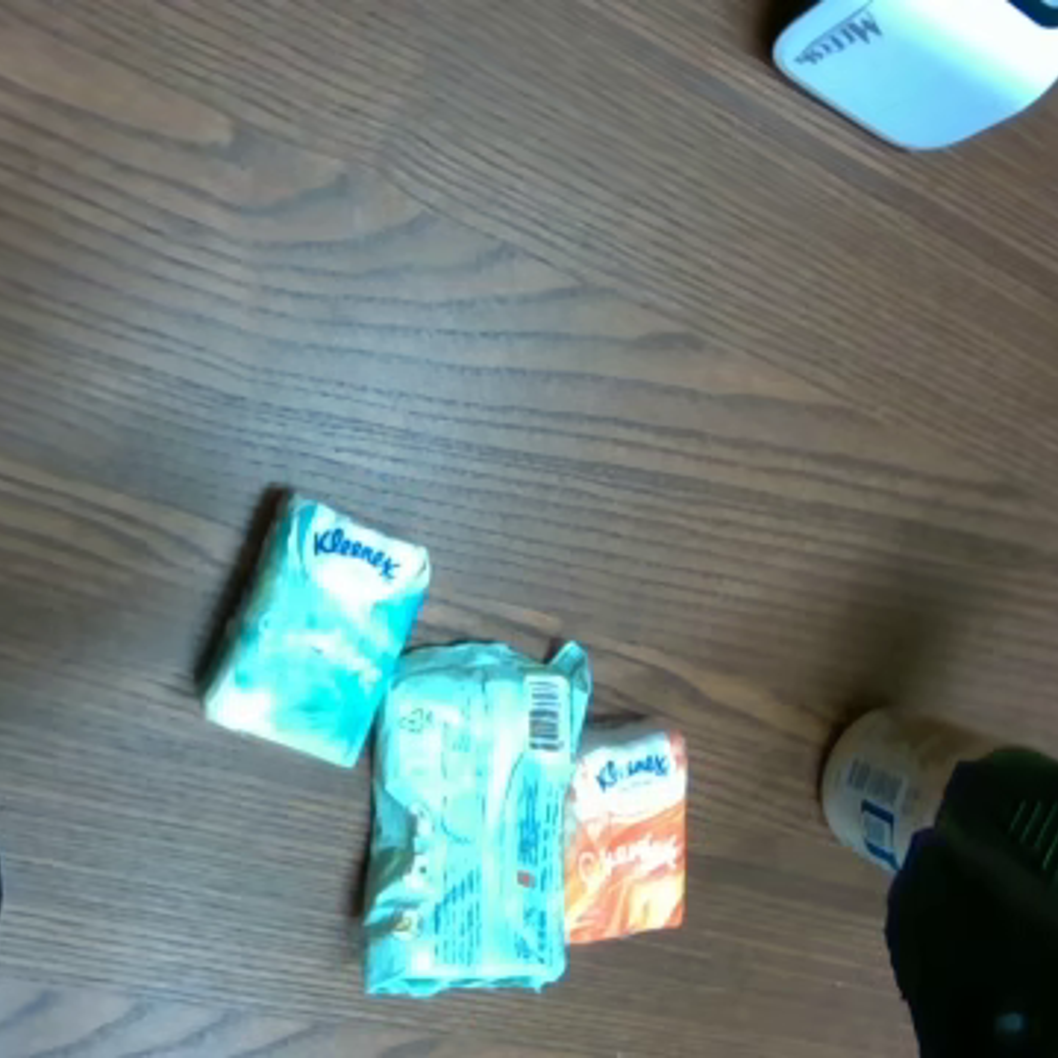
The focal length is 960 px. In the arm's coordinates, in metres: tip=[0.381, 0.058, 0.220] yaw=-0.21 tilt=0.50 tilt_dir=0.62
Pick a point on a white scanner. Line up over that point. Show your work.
White scanner: at (930, 69)
Spot straight below the gripper: (187, 568)
Error right in the image ≈ 0.250 m
Error up in the image ≈ 0.173 m
Image right, in the arm's axes = (cos(yaw), sin(yaw)) = (cos(-0.21), sin(-0.21)) = (0.978, -0.208)
Image up, in the arm's axes = (-sin(yaw), cos(yaw)) = (0.208, 0.978)
Move = error right · image right + error up · image up = 0.250 · (0.978, -0.208) + 0.173 · (0.208, 0.978) = (0.280, 0.117) m
Target = tip + move = (0.381, 0.058) + (0.280, 0.117) = (0.661, 0.175) m
Length of the move = √(0.280² + 0.117²) = 0.303 m
Lined up before the move (within 0.02 m)? 0.303 ≥ 0.02, so no
